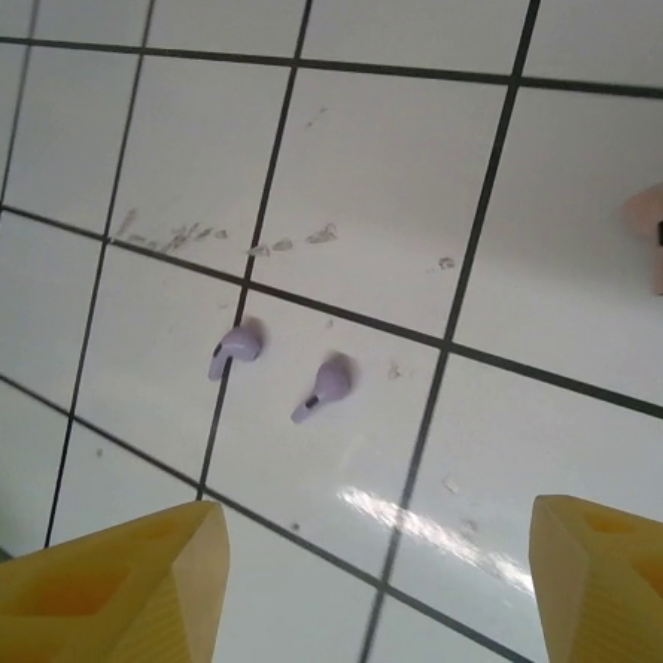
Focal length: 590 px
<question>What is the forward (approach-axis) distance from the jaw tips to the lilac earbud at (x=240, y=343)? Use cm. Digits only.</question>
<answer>15.7</answer>
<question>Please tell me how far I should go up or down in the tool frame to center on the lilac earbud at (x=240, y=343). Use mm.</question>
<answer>55 down</answer>
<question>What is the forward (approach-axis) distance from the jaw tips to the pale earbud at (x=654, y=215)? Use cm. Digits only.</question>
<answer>11.3</answer>
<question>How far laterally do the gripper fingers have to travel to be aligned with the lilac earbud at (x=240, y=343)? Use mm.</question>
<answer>57 to the left</answer>
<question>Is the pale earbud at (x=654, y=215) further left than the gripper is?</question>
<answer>no</answer>
